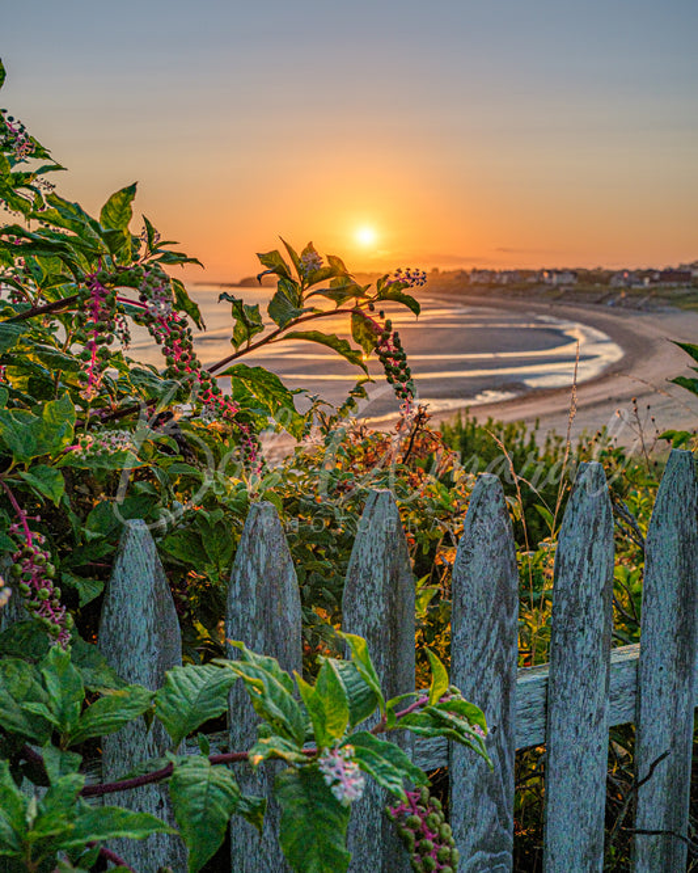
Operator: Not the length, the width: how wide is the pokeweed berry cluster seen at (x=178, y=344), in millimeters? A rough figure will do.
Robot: 33 millimeters
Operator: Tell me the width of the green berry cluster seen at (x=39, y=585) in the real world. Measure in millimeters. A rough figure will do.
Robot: 32 millimeters
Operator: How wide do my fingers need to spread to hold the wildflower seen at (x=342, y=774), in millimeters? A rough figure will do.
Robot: 27 millimeters
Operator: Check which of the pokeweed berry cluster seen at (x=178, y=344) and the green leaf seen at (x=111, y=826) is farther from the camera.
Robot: the pokeweed berry cluster
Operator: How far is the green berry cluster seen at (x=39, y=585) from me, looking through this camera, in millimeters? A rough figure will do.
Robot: 1130 millimeters
